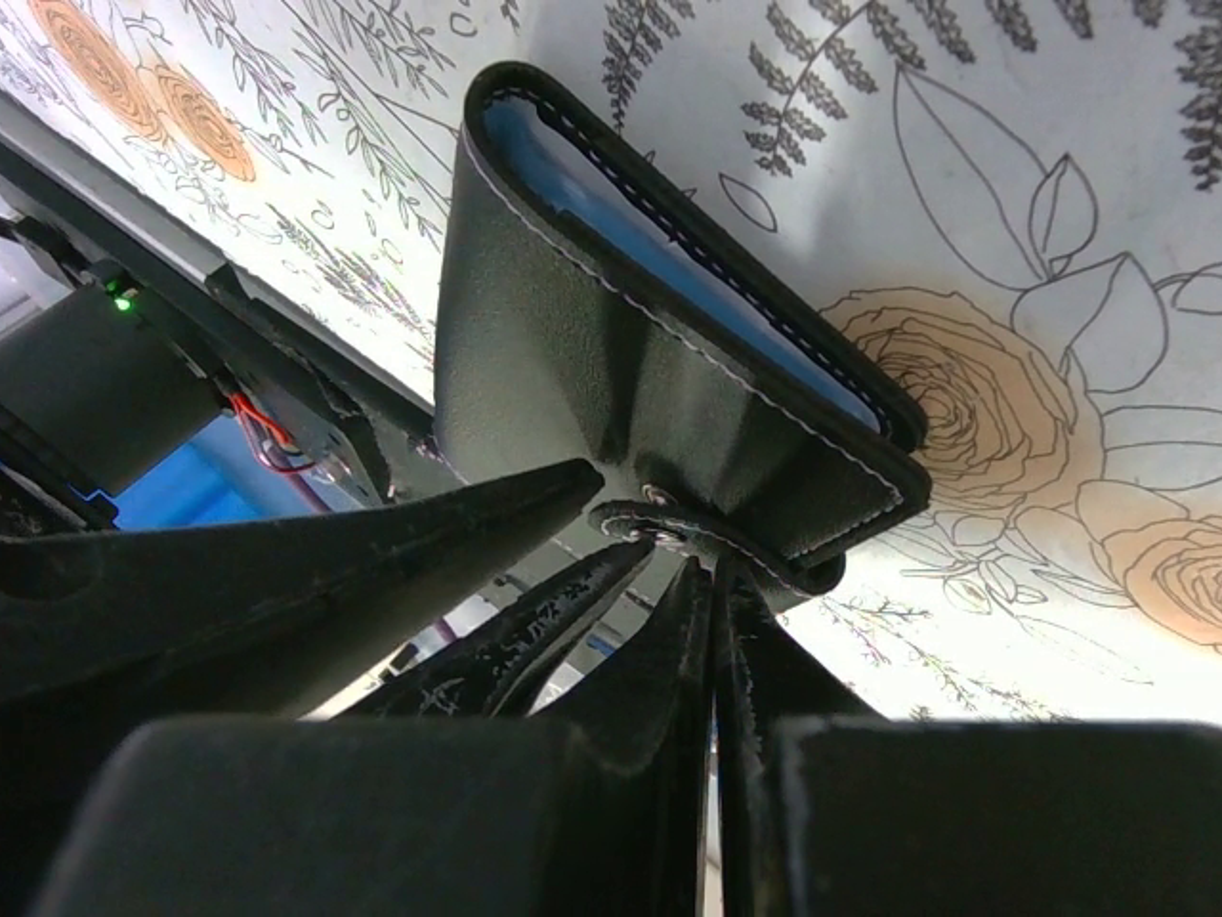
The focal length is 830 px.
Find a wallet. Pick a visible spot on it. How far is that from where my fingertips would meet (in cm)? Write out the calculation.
Where the fingertips would meet: at (715, 570), depth ≈ 14.9 cm
Wallet: at (636, 358), depth ≈ 11.4 cm
Forward = object depth − fingertip depth = 11.4 − 14.9 = -3.5 cm
Right of the fingertips ≈ -1.1 cm
Down from the fingertips ≈ -3.3 cm
Straight-line distance = √(forward² + right² + down²) = √((-3.5)² + (-1.1)² + (-3.3)²) = 4.9 cm
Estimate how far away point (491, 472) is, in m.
0.175
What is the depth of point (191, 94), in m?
0.174
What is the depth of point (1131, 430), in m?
0.091
